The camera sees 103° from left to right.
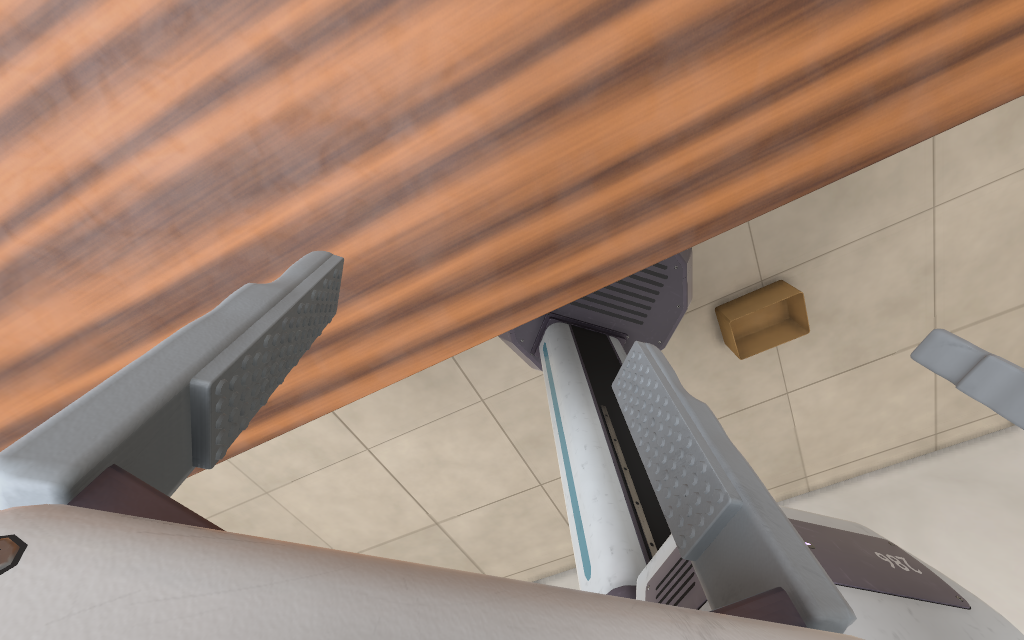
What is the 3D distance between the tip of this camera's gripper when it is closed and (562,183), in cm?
28.4

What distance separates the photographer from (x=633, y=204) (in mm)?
401

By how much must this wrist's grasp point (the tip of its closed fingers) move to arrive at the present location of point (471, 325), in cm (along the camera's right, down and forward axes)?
(-3.8, 0.3, 31.3)

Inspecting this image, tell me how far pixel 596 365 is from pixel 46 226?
0.820m

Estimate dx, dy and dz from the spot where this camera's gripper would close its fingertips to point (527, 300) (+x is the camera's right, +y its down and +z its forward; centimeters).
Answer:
(2.5, -2.4, 30.1)

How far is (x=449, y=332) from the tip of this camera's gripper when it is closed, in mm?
323

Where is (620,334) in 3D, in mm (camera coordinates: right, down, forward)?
(281, 38, 1054)

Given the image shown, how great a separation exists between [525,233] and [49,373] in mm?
572

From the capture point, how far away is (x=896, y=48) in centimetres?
34.7

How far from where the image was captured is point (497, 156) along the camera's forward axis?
37.7 cm

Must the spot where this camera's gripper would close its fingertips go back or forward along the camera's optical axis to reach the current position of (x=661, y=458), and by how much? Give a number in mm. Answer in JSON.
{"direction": "back", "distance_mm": 31}

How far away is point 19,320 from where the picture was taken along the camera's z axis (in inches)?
17.28

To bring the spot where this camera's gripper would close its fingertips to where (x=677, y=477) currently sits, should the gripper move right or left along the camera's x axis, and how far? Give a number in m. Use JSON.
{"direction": "right", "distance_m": 0.051}

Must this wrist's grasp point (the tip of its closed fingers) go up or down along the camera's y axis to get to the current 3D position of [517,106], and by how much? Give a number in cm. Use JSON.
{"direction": "up", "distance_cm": 19.1}

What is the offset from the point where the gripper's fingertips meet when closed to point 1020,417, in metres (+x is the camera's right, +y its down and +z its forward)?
(0.253, 0.044, 0.050)

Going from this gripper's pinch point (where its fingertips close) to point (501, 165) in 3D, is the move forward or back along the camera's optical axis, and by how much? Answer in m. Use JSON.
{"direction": "forward", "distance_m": 0.235}

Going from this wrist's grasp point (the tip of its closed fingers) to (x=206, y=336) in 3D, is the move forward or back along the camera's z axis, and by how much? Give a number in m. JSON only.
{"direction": "back", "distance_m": 0.066}

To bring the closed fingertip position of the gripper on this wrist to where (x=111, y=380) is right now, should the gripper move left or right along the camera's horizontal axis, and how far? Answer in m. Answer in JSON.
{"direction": "left", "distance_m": 0.056}

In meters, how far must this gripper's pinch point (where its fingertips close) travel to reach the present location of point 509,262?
0.287

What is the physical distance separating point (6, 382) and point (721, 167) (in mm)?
824
